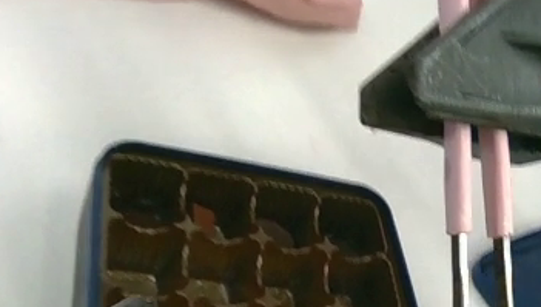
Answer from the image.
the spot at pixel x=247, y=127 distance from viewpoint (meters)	0.520
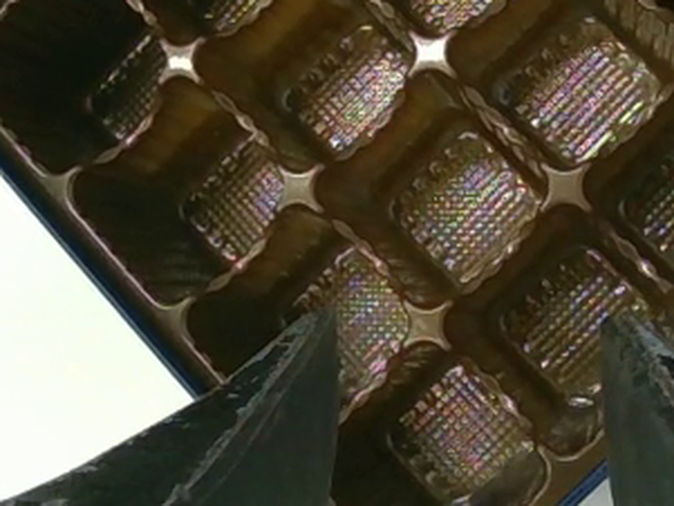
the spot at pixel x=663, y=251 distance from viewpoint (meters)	0.235
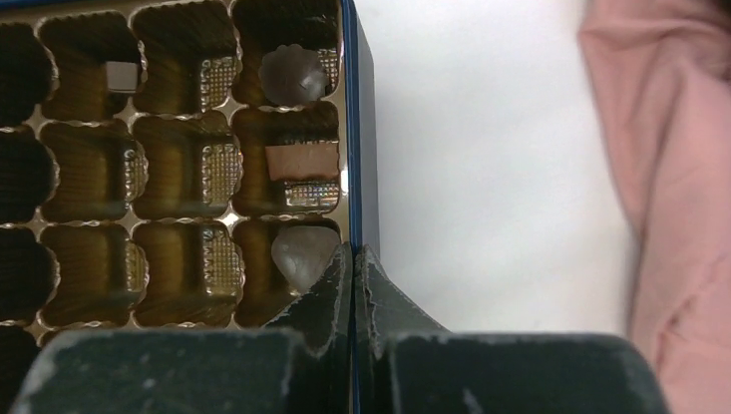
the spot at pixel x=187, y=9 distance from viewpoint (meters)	0.163
